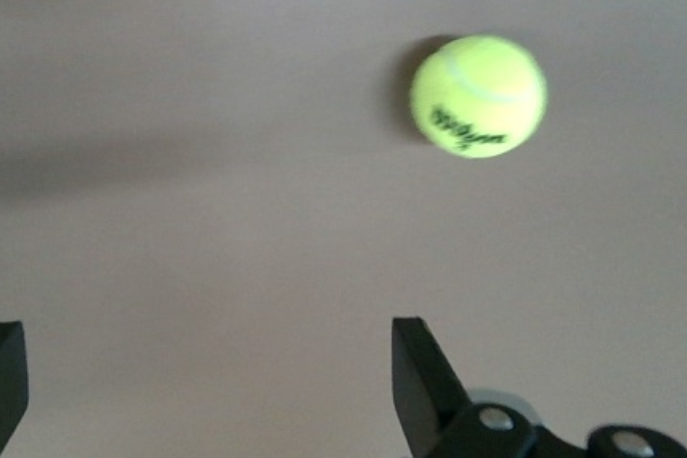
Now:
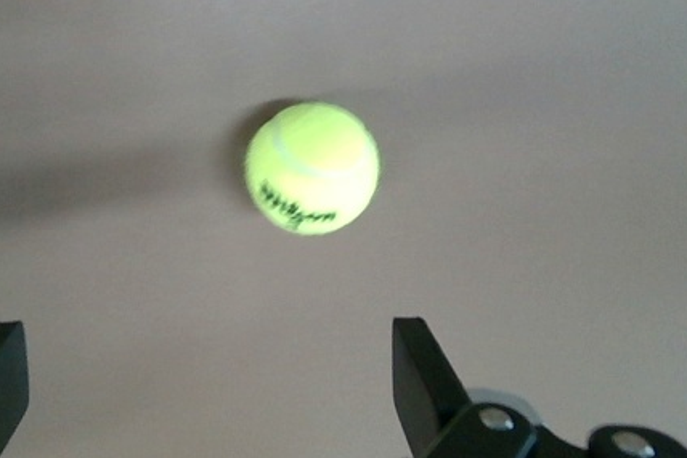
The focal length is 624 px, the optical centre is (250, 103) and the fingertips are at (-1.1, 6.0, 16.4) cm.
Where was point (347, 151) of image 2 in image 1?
[520, 78]
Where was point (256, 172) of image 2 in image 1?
[425, 98]
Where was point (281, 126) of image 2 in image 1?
[453, 54]
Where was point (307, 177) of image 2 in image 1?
[481, 101]
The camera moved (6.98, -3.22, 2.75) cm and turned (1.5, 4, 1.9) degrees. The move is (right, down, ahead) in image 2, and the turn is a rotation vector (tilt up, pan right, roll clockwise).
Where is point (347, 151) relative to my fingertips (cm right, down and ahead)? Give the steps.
Match in image 1: (520, 78)
Lens distortion: small
Without the rotation = (520, 78) rotated by (-1.5, -4, -1.9) degrees = (469, 87)
Parallax in x = 469 - 347 = 122 px
Pixels from centre = 469 - 250 = 219 px
Depth = (focal length * move right - pixels from centre * move ahead) / parallax = (624 * 6.98 - 219 * 2.75) / 122 = (4355.52 - 602.25) / 122 = 3753.27 / 122 = 30.8 cm
Right of the camera = (x - centre x) * depth / focal length = (347 - 250) * 30.8 / 624 = 4.8 cm
Down from the camera = (y - centre y) * depth / focal length = (151 - 103) * 30.8 / 624 = 2.4 cm
From the fingertips = (right, down, depth) - fingertips = (4.8, 2.4, 30.8) - (-1.1, 6.0, 16.4) = (5.9, -3.6, 14.4) cm
Would the fingertips close on that exact spot? no
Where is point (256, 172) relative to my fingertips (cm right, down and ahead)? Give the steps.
Match in image 1: (425, 98)
Lens distortion: small
Without the rotation = (425, 98) rotated by (-1.5, -4, -1.9) degrees = (379, 109)
Parallax in x = 379 - 256 = 123 px
Pixels from centre = 379 - 250 = 129 px
Depth = (focal length * move right - pixels from centre * move ahead) / parallax = (624 * 6.98 - 129 * 2.75) / 123 = (4355.52 - 354.75) / 123 = 4000.77 / 123 = 32.5 cm
Right of the camera = (x - centre x) * depth / focal length = (256 - 250) * 32.5 / 624 = 0.3 cm
Down from the camera = (y - centre y) * depth / focal length = (172 - 103) * 32.5 / 624 = 3.6 cm
From the fingertips = (right, down, depth) - fingertips = (0.3, 3.6, 32.5) - (-1.1, 6.0, 16.4) = (1.4, -2.4, 16.1) cm
Would the fingertips close on that exact spot? no
